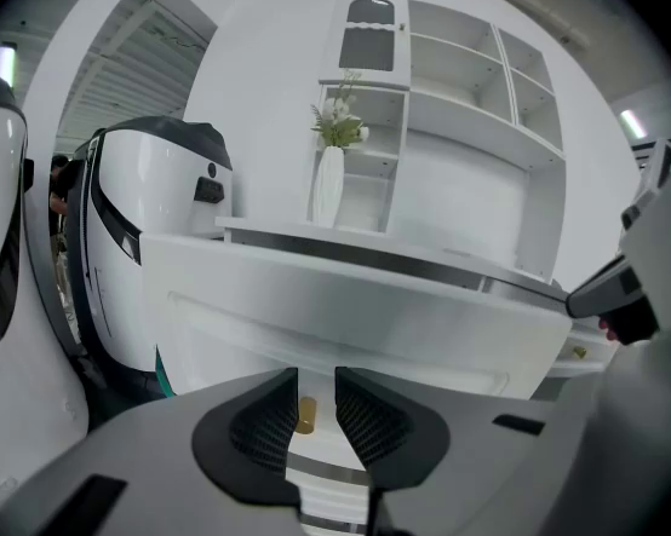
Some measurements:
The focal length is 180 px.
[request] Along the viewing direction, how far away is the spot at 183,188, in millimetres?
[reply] I'd estimate 423 millimetres.
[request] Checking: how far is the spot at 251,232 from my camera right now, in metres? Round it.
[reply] That's 0.24 metres.
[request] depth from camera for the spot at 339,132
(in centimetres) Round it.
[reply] Estimated at 42 centimetres.
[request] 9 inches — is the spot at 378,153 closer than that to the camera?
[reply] no
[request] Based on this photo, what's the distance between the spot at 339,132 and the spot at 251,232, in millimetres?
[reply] I'd say 375 millimetres.
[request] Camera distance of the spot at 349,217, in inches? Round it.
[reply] It's 31 inches away.
